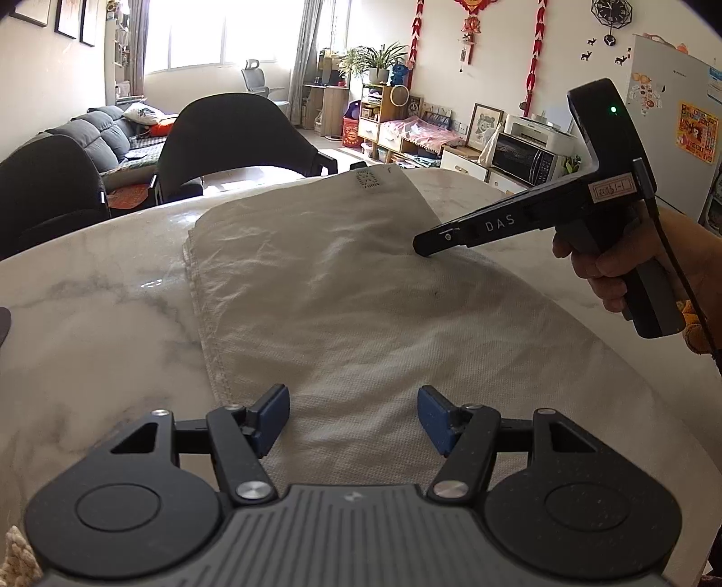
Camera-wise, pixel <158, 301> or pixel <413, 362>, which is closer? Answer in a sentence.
Between pixel <158, 301> and pixel <413, 362>, the one more in the foreground is pixel <413, 362>.
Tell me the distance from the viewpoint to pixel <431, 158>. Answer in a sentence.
Seen from the camera, pixel <431, 158> lies at a depth of 260.3 centimeters.
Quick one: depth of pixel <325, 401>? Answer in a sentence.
Pixel <325, 401> is at a depth of 16.2 centimeters.
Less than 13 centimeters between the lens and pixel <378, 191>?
Nope.
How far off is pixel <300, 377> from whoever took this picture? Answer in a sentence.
The z-distance from the camera to pixel <300, 377> is 17.1 centimeters.
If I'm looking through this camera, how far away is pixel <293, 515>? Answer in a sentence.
Pixel <293, 515> lies at roughly 5.3 centimeters from the camera.
